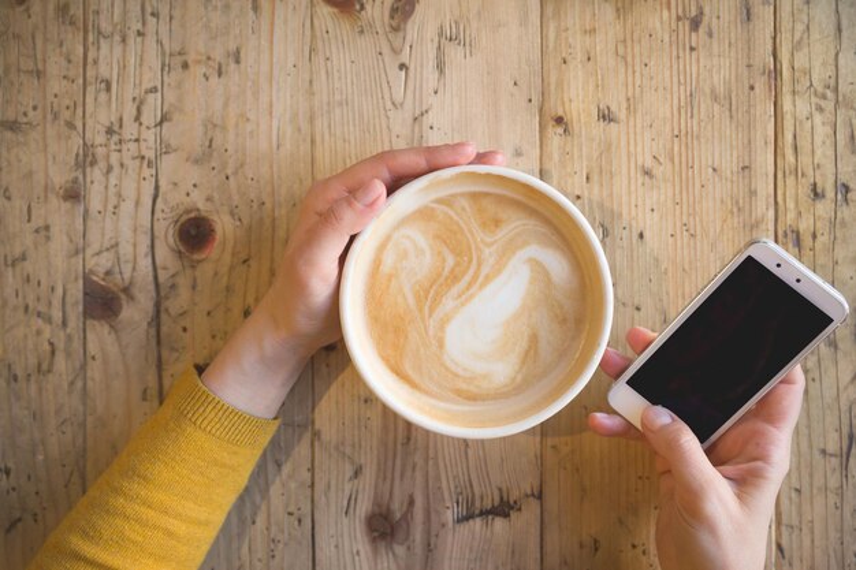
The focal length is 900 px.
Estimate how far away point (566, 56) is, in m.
0.568
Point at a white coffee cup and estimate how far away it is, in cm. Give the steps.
Location: (476, 409)
Endpoints: (443, 433), (514, 171)
Size in the image = √((514 - 443)² + (433 - 171)²) = 271 px
Physical size ≈ 14.8 cm
Distance from the camera = focal length · physical size / size in the image = 900 · 14.8 / 271 = 49.2 cm
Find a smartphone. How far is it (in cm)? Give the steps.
Location: (732, 341)
Endpoints: (628, 420), (819, 278)
Size in the image = √((819 - 628)² + (420 - 278)²) = 238 px
Physical size ≈ 13.4 cm
Distance from the camera = focal length · physical size / size in the image = 900 · 13.4 / 238 = 50.7 cm
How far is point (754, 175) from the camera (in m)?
0.569
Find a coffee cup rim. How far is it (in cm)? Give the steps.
Location: (528, 418)
Endpoints: (405, 418), (558, 192)
Size in the image = √((558 - 405)² + (418 - 192)²) = 273 px
Physical size ≈ 14.4 cm
Distance from the camera = focal length · physical size / size in the image = 900 · 14.4 / 273 = 47.5 cm
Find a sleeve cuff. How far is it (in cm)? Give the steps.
Location: (218, 413)
Endpoints: (172, 387), (267, 442)
Size in the image = √((267 - 172)² + (442 - 387)²) = 110 px
Physical size ≈ 6.6 cm
Distance from the camera = focal length · physical size / size in the image = 900 · 6.6 / 110 = 54.0 cm
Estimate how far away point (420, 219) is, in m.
0.501
